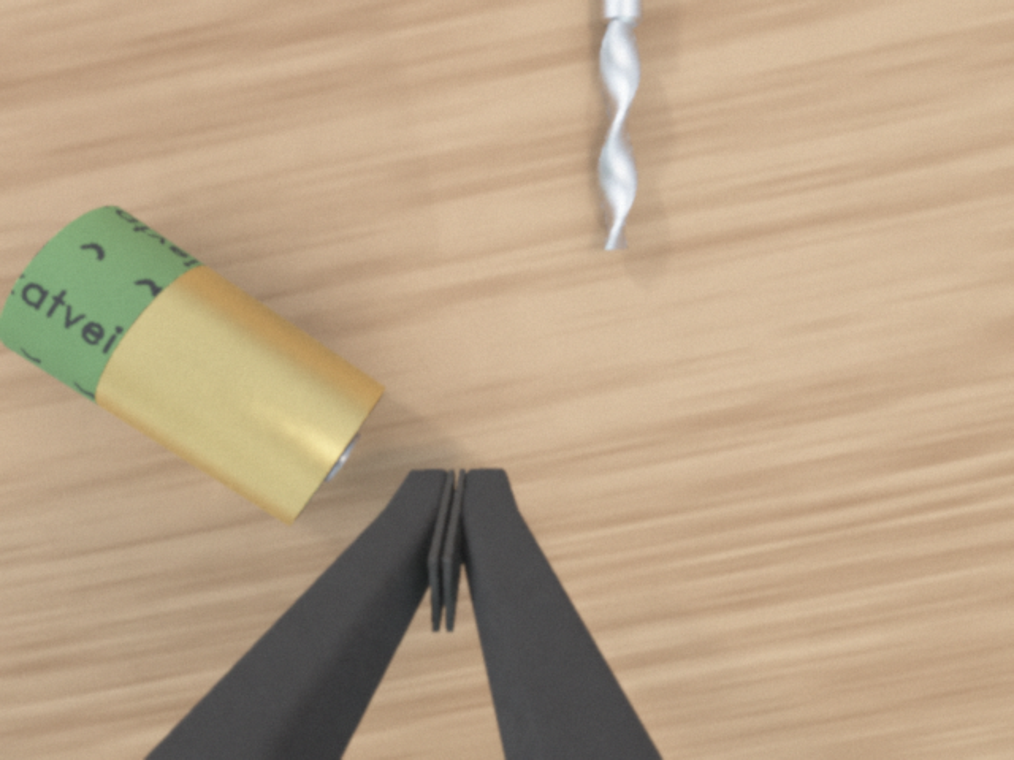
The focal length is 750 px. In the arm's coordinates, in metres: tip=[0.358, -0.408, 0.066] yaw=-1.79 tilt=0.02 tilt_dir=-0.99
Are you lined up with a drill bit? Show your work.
Drill bit: pixel (617, 102)
Going straight down, the gripper lands at: (465, 448)
Gap right in the image ≈ 0.031 m
Gap up in the image ≈ 0.071 m
Image right, in the arm's axes = (cos(yaw), sin(yaw)) = (cos(-1.79), sin(-1.79)) = (-0.217, -0.976)
Image up, in the arm's axes = (-sin(yaw), cos(yaw)) = (0.976, -0.217)
Move = gap right × image right + gap up × image up = 0.031 × (-0.217, -0.976) + 0.071 × (0.976, -0.217) = (0.063, -0.046) m
Goal = tip + move = (0.358, -0.408) + (0.063, -0.046) = (0.421, -0.454) m
Distance to move = √(0.063² + (-0.046)²) = 0.078 m
Lined up (within 0.02 m)? 0.078 ≥ 0.02, so no
